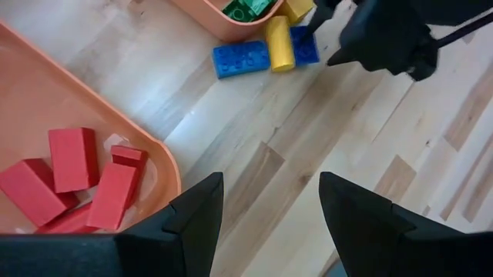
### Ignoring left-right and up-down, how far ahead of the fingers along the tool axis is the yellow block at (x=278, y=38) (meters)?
The yellow block at (x=278, y=38) is 0.227 meters ahead.

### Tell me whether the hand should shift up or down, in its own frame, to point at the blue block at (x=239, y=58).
Shift up.

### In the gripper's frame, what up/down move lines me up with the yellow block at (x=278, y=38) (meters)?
The gripper should go 0.070 meters up.

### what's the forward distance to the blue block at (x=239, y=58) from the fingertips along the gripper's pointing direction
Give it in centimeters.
Around 21.1 centimeters to go.

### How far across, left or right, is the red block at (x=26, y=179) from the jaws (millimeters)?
It comes to 217 millimeters to the left.

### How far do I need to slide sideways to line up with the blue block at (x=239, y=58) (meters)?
Just about 0.022 meters to the left.

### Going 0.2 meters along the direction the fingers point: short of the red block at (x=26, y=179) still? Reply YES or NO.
NO

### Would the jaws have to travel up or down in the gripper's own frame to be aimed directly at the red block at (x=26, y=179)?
It's down.

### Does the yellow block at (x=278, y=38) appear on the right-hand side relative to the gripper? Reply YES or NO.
YES

